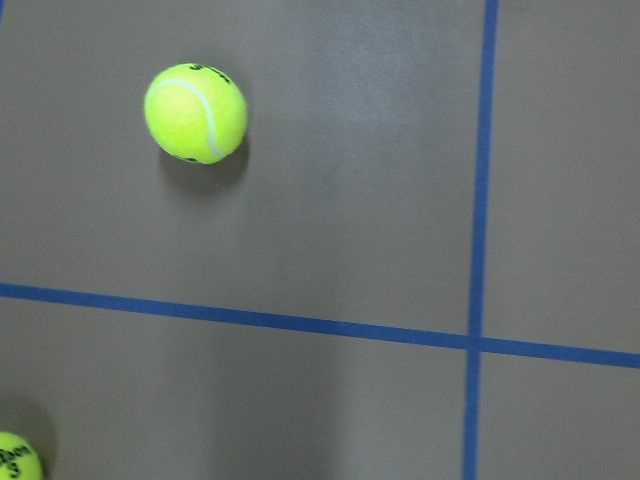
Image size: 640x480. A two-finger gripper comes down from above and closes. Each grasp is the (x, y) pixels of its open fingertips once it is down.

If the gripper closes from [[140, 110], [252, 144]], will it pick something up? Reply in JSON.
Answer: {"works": true}

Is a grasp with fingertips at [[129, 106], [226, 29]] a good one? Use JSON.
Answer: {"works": false, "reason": "slips"}

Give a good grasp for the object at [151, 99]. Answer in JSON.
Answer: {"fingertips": [[149, 156], [249, 79]]}

